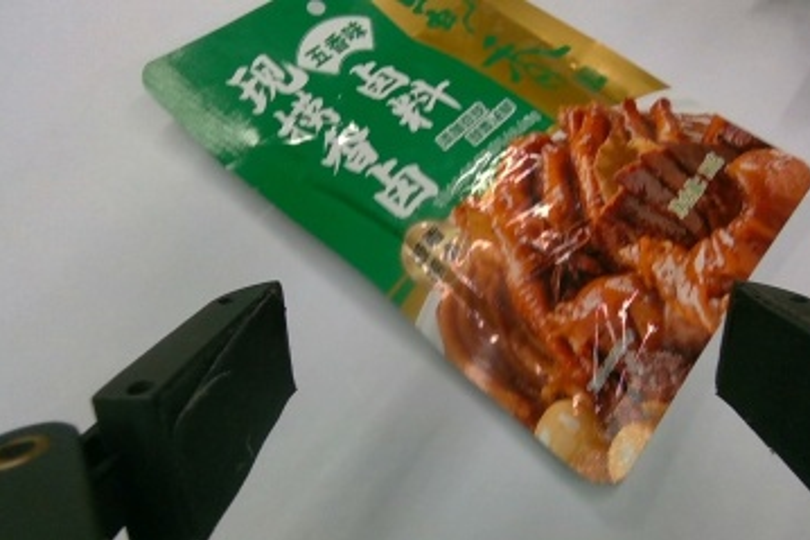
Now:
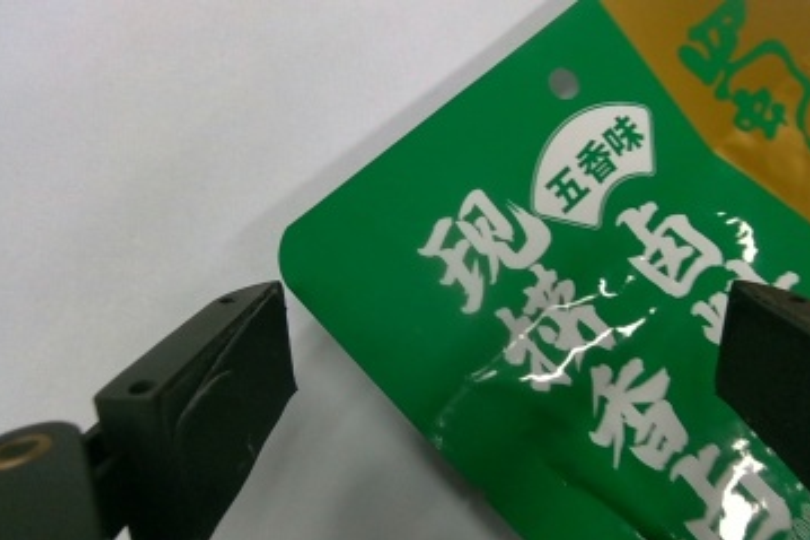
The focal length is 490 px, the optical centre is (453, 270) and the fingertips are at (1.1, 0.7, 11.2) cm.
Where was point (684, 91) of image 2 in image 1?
[393, 10]
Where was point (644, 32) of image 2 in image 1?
out of view
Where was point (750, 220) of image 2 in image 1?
[429, 64]
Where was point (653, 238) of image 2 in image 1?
[371, 77]
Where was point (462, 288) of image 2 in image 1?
[253, 101]
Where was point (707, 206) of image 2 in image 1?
[406, 61]
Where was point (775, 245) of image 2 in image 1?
[440, 72]
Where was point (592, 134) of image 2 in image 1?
[333, 30]
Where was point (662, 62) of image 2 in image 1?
out of view
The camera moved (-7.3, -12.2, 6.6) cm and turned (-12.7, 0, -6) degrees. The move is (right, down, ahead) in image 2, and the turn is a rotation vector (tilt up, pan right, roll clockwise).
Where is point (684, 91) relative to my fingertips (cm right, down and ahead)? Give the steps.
Match in image 1: (393, 10)
Lens distortion: small
Without the rotation = (393, 10) rotated by (12.7, 0, 6) degrees = (421, -157)
Shift in x = 421 - 684 = -263 px
Pixels from centre = 421 - 453 = -32 px
Depth = (focal length * move right - pixels from centre * move ahead) / shift = (490 * (-7.3) - (-32) * 6.6) / (-263) = (-3577 - (-211.2)) / (-263) = -3365.8 / (-263) = 12.8 cm
Right of the camera = (x - centre x) * depth / focal length = (684 - 453) * 12.8 / 490 = 6.0 cm
Down from the camera = (y - centre y) * depth / focal length = (91 - 270) * 12.8 / 490 = -4.7 cm
From the fingertips = (right, down, depth) - fingertips = (6.0, -4.7, 12.8) - (1.1, 0.7, 11.2) = (4.9, -5.4, 1.6) cm
Would the fingertips close on that exact spot? no
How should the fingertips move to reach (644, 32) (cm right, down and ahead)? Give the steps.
Match in image 1: out of view, so can't triangulate
Depth by eye ~ 12.6 cm
Right of the camera = (x - centre x) * depth / focal length = (644 - 453) * 12.6 / 490 = 4.9 cm
Down from the camera = (y - centre y) * depth / focal length = (32 - 270) * 12.6 / 490 = -6.1 cm
From the fingertips = (right, down, depth) - fingertips = (4.9, -6.1, 12.6) - (1.1, 0.7, 11.2) = (3.8, -6.8, 1.4) cm
Would the fingertips close on that exact spot? no
